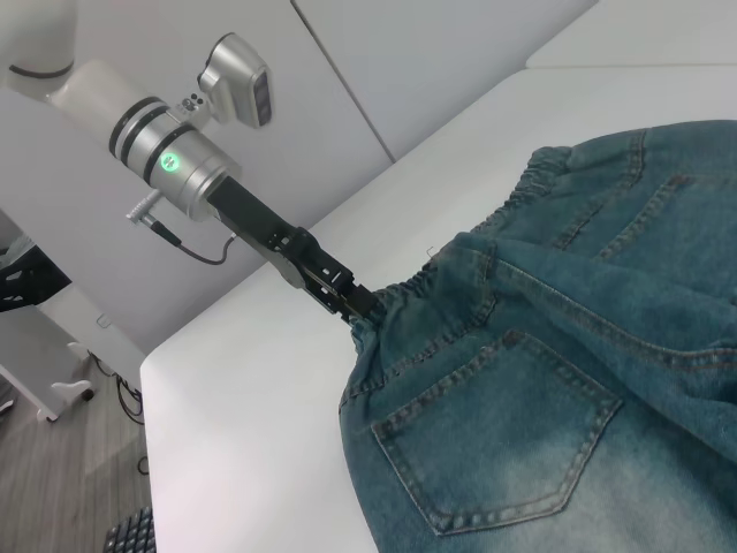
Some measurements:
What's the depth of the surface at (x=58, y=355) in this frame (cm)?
I'd estimate 297.0 centimetres.
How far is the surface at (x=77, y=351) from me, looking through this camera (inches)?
Close to 122.3 inches.
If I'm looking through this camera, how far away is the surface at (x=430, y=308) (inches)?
Its depth is about 21.5 inches.
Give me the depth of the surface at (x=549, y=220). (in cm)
54.8 centimetres or so.
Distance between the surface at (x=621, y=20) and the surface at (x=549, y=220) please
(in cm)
Roughly 40.3 centimetres.
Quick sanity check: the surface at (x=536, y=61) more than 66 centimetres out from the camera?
Yes.
